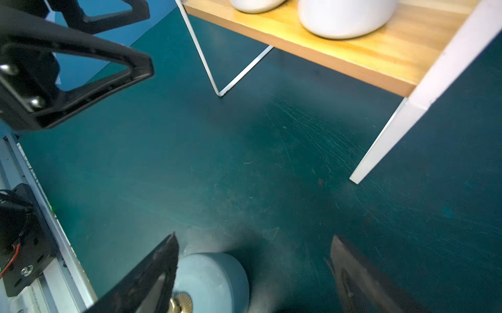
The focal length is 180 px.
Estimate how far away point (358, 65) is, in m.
0.128
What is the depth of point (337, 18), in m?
0.129
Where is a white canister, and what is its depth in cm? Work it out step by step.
Location: (333, 18)
Opposite edges: (300, 19), (388, 19)
Size in the image = 388 - 300 = 88 px
Physical size ≈ 6.6 cm
Distance = focal length × physical size / size in the image = 180 × 6.6 / 88 = 13.5 cm
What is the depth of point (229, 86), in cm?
37.8
